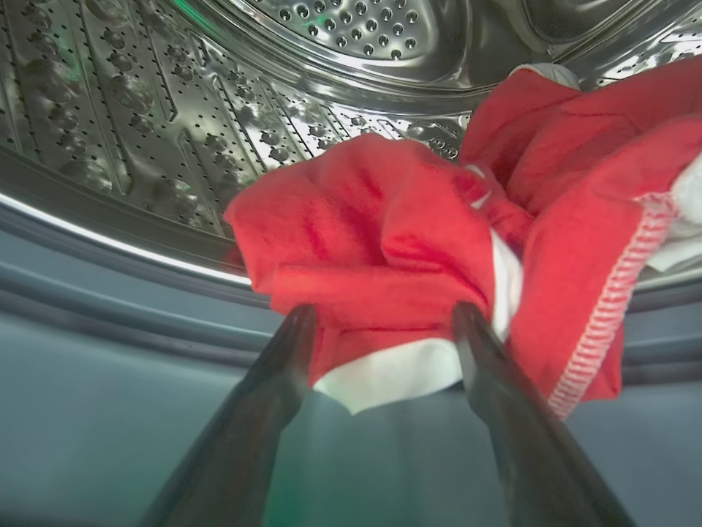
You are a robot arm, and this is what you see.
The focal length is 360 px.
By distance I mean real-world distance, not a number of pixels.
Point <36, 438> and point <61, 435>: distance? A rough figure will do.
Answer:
The Euclidean distance from point <36, 438> to point <61, 435> measures 7 mm.
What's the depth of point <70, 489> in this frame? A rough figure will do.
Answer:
The image puts point <70, 489> at a depth of 115 mm.
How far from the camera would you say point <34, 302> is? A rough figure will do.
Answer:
The camera sees point <34, 302> at a depth of 140 mm.
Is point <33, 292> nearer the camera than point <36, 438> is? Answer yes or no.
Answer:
No
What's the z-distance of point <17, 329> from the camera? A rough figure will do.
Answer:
From the look of it, point <17, 329> is 134 mm from the camera.
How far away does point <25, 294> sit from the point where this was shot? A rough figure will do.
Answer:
From the look of it, point <25, 294> is 140 mm from the camera.
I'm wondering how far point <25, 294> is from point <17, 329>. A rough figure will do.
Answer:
The direct distance between point <17, 329> and point <25, 294> works out to 14 mm.
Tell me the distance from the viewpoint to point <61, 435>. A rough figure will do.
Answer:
Point <61, 435> has a depth from the camera of 124 mm.
